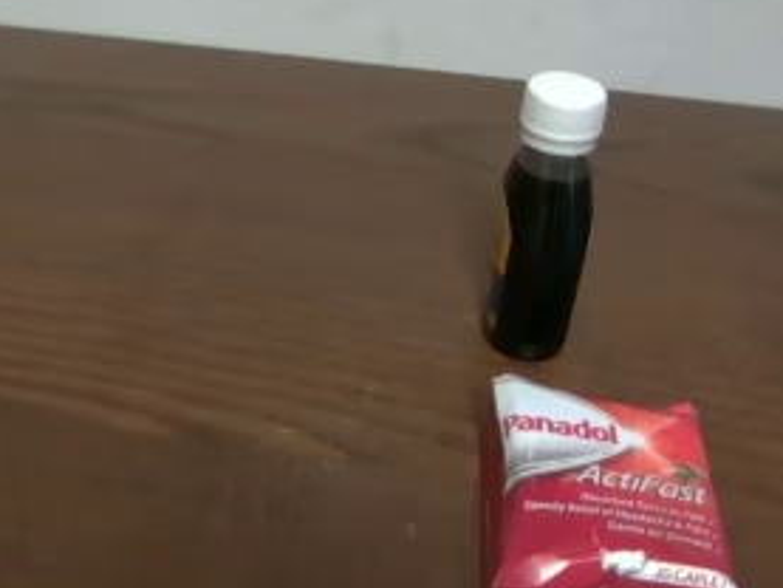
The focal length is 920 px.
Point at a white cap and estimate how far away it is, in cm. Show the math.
Location: (566, 100)
Endpoints: (552, 154), (572, 74)
Span in pixels = sqrt((572 - 552)^2 + (154 - 74)^2) = 82 px
Real span: about 3.0 cm
Depth = focal length * real span / span in pixels = 920 * 3.0 / 82 = 33.7 cm
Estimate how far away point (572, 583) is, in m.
0.249
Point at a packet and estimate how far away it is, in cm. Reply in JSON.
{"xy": [611, 572], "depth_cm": 24.9}
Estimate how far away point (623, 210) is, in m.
0.473
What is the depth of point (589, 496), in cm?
26.6
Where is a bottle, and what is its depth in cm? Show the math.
Location: (530, 301)
Endpoints: (505, 209), (589, 223)
Span in pixels = sqrt((589 - 505)^2 + (223 - 209)^2) = 85 px
Real span: about 3.1 cm
Depth = focal length * real span / span in pixels = 920 * 3.1 / 85 = 33.6 cm
